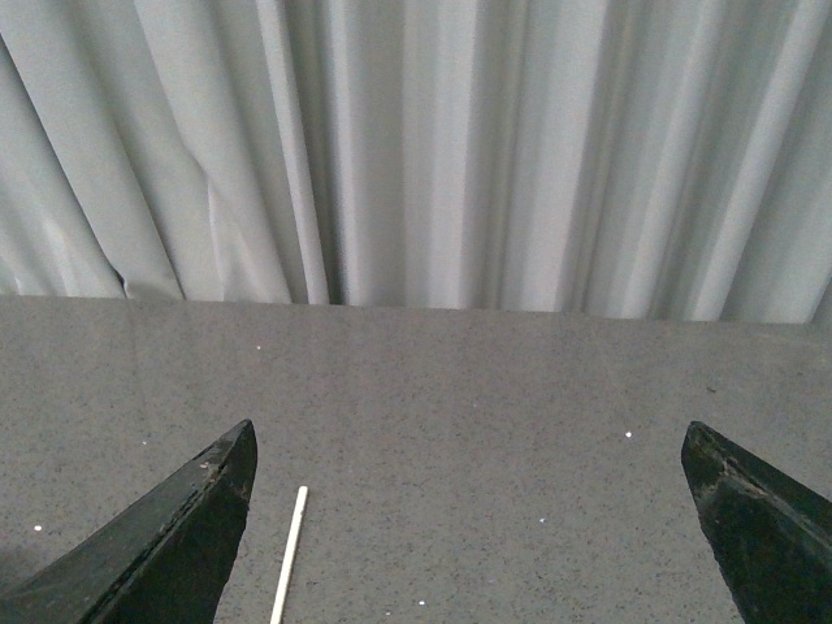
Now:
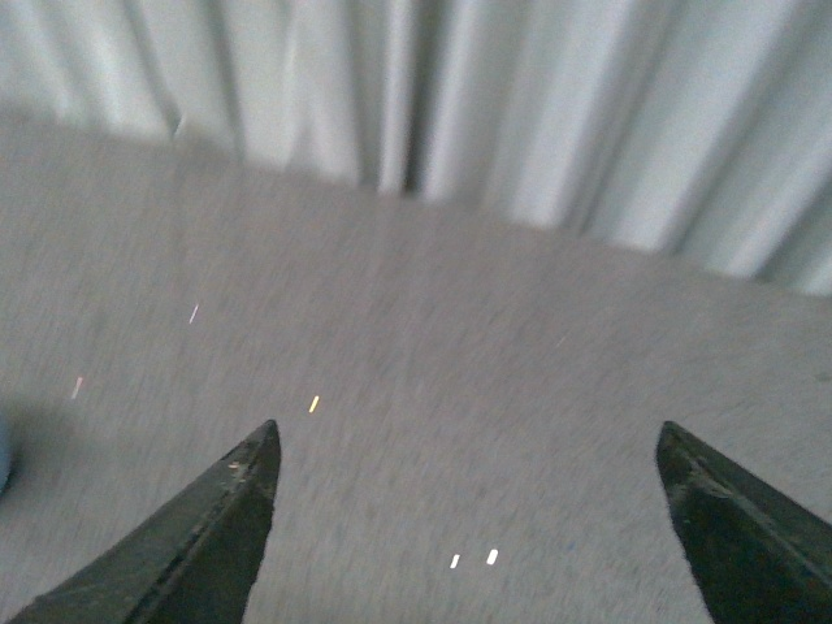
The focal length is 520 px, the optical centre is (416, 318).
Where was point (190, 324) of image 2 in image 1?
[143, 451]
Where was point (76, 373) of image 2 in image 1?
[37, 515]
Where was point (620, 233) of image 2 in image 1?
[526, 301]
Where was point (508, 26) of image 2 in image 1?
[385, 156]
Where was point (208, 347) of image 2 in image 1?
[160, 468]
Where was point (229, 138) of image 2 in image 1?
[171, 287]
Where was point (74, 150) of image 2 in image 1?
[32, 322]
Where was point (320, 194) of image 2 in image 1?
[256, 319]
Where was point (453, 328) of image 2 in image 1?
[380, 410]
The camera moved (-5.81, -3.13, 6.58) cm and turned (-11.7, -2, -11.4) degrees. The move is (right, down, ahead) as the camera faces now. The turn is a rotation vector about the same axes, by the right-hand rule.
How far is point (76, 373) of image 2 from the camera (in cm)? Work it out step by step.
Same point in image 1: (37, 515)
Lens distortion: small
Corrected for the turn = (37, 515) rotated by (11.7, 2, 11.4) degrees = (59, 328)
Shift in y = 328 - 373 = -45 px
Pixels from centre = 328 - 318 = 10 px
Depth = (focal length × move down - pixels from centre × move ahead) / shift = (520 × (-3.13) - 10 × 6.58) / (-45) = (-1627.6 - 65.8) / (-45) = -1693.4 / (-45) = 37.6 cm
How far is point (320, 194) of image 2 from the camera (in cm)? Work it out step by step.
Same point in image 1: (256, 319)
Lens distortion: small
Corrected for the turn = (256, 319) rotated by (11.7, 2, 11.4) degrees = (285, 182)
Shift in x = 285 - 320 = -35 px
Pixels from centre = 285 - 416 = -131 px
Depth = (focal length × move right - pixels from centre × move ahead) / shift = (520 × (-5.81) - (-131) × 6.58) / (-35) = (-3021.2 - (-861.98)) / (-35) = -2159.22 / (-35) = 61.7 cm
